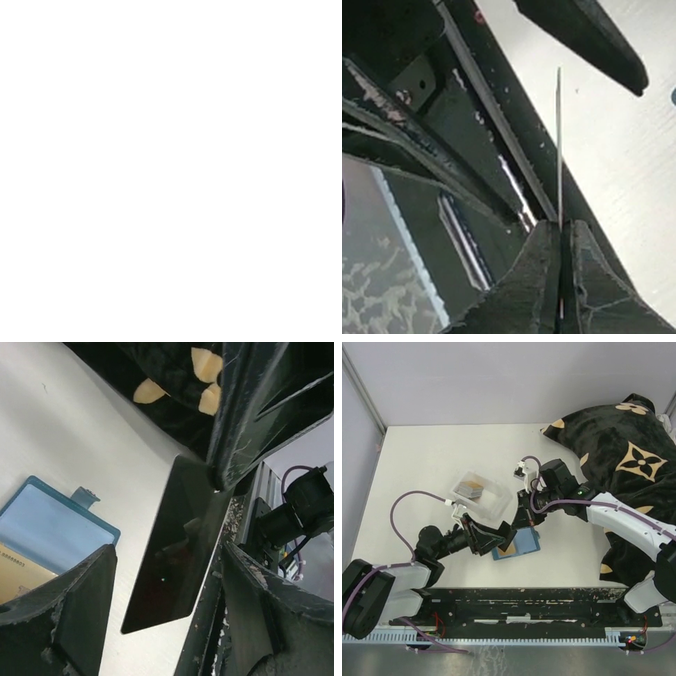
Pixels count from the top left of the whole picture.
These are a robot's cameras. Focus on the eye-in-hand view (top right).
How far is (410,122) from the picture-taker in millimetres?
174

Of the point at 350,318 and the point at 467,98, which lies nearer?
the point at 467,98

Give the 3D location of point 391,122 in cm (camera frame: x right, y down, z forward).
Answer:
(-3.1, -1.2, 17.3)

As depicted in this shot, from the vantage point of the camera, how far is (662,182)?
324mm

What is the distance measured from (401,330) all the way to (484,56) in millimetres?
232

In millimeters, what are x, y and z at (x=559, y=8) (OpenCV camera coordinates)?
(16, -48, 189)

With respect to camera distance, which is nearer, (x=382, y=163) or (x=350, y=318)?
(x=382, y=163)

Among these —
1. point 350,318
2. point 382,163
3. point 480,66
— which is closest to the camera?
point 382,163

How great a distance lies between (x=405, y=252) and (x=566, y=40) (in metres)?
0.324

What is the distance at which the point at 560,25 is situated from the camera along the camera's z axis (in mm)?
195

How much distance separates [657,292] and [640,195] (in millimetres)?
52

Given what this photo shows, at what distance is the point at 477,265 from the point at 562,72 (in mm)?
145

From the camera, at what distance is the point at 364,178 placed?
1.702ft

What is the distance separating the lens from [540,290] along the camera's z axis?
9.9cm

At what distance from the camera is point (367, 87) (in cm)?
17.2

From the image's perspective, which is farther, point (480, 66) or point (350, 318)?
point (350, 318)

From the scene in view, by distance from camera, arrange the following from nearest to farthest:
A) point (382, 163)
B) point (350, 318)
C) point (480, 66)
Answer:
point (382, 163) → point (480, 66) → point (350, 318)

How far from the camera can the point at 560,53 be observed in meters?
0.364

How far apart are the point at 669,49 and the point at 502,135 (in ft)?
0.431

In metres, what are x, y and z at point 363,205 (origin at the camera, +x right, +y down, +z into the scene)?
(-0.116, 0.031, 0.526)

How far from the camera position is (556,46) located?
366mm

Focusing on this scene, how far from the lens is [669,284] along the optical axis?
328mm
